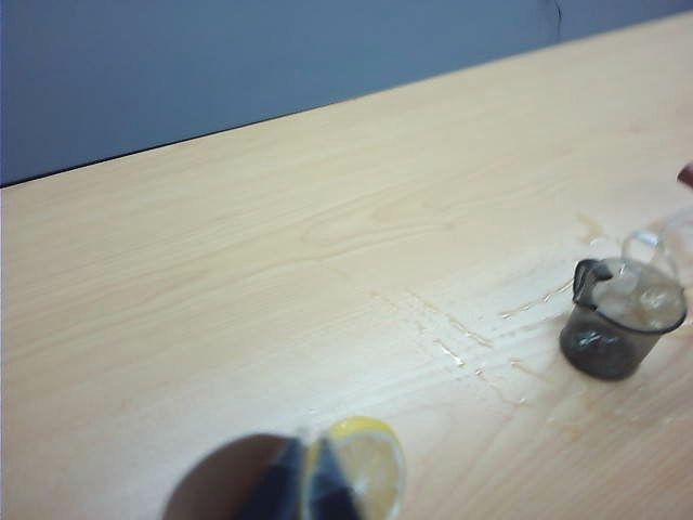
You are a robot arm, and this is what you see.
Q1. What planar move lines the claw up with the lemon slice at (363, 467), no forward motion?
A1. Right by 0.012 m; down by 0.084 m

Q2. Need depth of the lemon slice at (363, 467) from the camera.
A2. 0.191 m

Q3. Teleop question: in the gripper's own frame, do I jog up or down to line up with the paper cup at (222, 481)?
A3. Down

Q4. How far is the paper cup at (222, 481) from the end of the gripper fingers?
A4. 0.129 m

